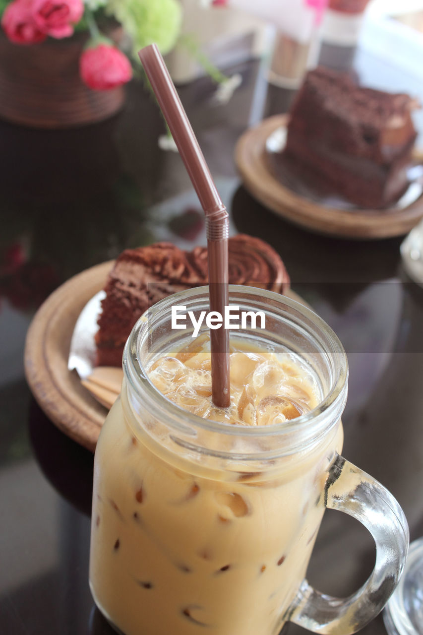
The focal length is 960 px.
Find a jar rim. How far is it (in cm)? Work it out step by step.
Location: (222, 427)
Edge pixels: (125, 353), (346, 387)
Span in the image = sqrt((346 - 125)^2 + (387 - 353)^2) = 224 px
Physical span: about 7.4 cm
Distance from the camera = focal length * physical span / span in the image = 960 * 7.4 / 224 = 31.7 cm
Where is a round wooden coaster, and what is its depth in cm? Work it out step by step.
Location: (55, 358)
Edge pixels: (59, 426), (78, 274)
Span in the image = sqrt((78 - 59)^2 + (426 - 274)^2) = 153 px
Physical span: about 7.3 cm
Distance from the camera = focal length * physical span / span in the image = 960 * 7.3 / 153 = 45.8 cm
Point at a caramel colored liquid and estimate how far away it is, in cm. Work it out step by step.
Location: (249, 384)
Edge pixels: (149, 373), (319, 394)
Span in the image = sqrt((319 - 149)^2 + (394 - 373)^2) = 171 px
Physical span: about 6.3 cm
Distance from the camera = focal length * physical span / span in the image = 960 * 6.3 / 171 = 35.4 cm
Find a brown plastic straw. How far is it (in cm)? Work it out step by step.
Location: (210, 211)
Edge pixels: (153, 43), (227, 405)
Span in the image = sqrt((227 - 153)^2 + (405 - 43)^2) = 369 px
Physical span: about 11.9 cm
Distance from the camera = focal length * physical span / span in the image = 960 * 11.9 / 369 = 31.0 cm
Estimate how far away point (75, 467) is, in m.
0.436
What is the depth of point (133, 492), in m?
0.324
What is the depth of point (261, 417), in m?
0.338
